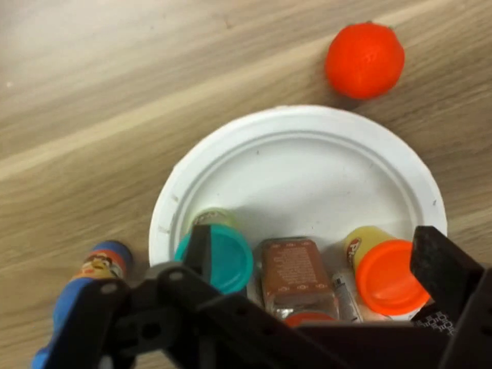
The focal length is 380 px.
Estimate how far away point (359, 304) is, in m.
0.26
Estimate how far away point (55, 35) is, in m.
0.24
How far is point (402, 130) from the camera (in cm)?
26.7
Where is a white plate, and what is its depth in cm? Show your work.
Location: (314, 175)
Opposite edges: (165, 183), (439, 192)
Size in pixels = √((439 − 165)² + (192 − 183)²) = 274 px
Real size ≈ 18.9 cm
Distance = focal length × real size / size in pixels = 380 × 18.9 / 274 = 26.2 cm
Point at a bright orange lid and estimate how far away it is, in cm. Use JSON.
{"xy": [391, 291], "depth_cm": 23.8}
